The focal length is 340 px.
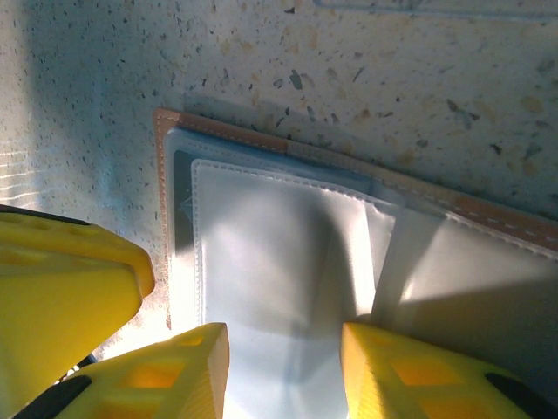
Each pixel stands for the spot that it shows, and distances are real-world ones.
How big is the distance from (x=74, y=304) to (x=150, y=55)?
8.9cm

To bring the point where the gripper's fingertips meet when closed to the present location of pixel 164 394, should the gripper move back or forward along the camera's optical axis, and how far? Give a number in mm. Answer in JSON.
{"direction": "back", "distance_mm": 35}

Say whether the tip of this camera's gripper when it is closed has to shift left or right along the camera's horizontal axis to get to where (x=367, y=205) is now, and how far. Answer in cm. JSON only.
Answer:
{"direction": "right", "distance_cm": 1.9}

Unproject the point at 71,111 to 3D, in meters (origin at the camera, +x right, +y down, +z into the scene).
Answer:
(-0.114, -0.055, 0.184)

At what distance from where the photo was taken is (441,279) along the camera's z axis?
73 mm

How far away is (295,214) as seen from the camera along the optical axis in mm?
92

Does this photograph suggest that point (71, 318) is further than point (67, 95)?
No

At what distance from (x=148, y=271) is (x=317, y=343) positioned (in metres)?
0.06

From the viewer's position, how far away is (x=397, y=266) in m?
0.08

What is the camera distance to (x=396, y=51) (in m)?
0.07

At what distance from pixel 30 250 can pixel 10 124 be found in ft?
0.81

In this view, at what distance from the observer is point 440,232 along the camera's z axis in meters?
0.07

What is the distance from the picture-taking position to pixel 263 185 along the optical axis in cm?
9.6

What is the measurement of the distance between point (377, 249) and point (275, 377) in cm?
6.6

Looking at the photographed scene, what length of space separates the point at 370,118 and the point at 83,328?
8.9 cm

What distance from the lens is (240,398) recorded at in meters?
0.13

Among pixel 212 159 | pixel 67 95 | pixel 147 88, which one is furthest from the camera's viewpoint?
pixel 67 95

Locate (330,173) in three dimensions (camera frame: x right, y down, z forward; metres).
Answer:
(0.012, -0.010, 0.083)

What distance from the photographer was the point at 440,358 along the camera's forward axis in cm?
6.9

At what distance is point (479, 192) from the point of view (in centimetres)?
6.7

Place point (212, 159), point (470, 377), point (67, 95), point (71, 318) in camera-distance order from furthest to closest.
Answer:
point (67, 95), point (212, 159), point (71, 318), point (470, 377)

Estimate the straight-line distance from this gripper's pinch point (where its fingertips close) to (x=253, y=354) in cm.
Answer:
3.5

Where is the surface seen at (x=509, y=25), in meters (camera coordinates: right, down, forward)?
(0.038, -0.031, 0.057)

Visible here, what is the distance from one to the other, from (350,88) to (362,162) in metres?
0.02

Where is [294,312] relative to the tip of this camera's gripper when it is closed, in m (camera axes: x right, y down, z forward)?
(0.003, -0.005, 0.010)

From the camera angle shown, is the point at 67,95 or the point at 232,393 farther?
the point at 67,95

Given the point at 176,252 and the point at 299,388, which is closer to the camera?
the point at 299,388
